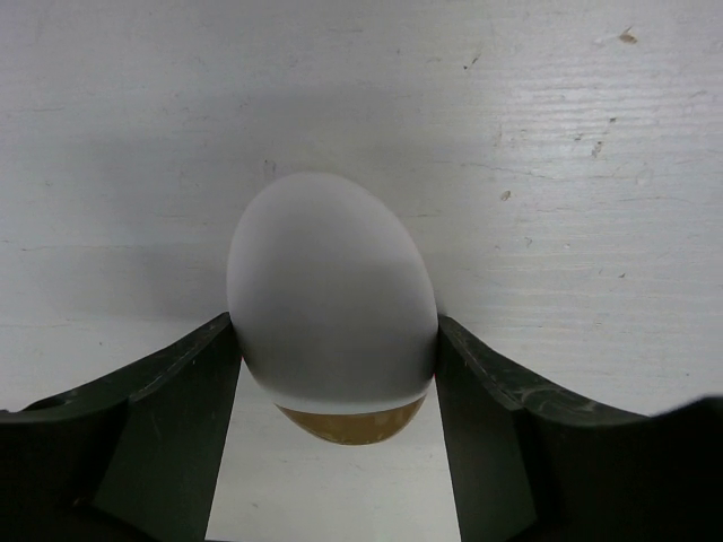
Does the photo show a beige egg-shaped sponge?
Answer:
yes
